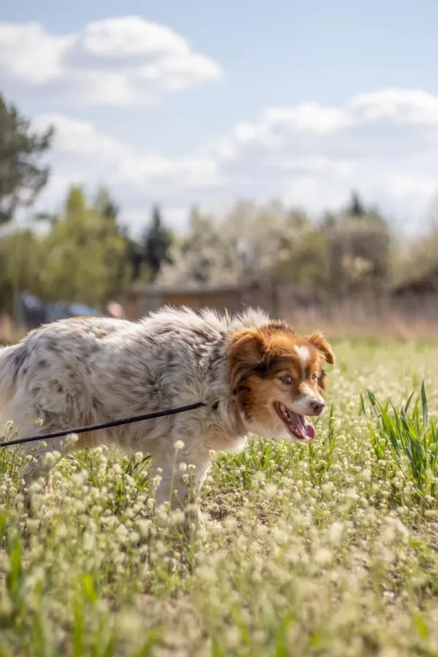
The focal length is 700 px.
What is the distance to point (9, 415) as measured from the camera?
537 cm

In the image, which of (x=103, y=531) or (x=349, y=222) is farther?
(x=349, y=222)

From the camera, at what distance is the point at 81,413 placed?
5.34 metres

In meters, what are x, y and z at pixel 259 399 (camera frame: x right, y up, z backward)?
(0.29, -0.51, -5.02)

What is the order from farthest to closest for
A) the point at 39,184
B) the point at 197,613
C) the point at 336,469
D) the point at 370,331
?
the point at 39,184, the point at 370,331, the point at 336,469, the point at 197,613

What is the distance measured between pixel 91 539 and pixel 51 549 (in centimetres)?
23

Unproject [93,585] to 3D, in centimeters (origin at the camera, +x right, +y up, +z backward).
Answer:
(-63, -127, -350)

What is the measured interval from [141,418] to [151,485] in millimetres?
638

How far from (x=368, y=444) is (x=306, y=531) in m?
2.00

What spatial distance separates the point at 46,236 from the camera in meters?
40.6

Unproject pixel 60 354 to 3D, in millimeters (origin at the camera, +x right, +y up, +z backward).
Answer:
(-1183, -194, -5273)

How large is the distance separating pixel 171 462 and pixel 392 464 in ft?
6.31

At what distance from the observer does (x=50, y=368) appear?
523cm

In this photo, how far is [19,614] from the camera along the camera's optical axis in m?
3.24

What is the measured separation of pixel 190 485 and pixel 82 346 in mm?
1335

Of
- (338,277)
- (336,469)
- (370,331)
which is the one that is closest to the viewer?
(336,469)

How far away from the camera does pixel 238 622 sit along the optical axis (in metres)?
2.94

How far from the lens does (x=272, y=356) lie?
4.91 m

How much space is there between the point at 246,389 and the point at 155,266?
217 ft

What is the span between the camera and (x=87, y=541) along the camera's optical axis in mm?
3736

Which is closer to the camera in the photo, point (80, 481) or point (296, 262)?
point (80, 481)

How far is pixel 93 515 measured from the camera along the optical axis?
413 centimetres

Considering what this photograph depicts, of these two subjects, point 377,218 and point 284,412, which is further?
point 377,218
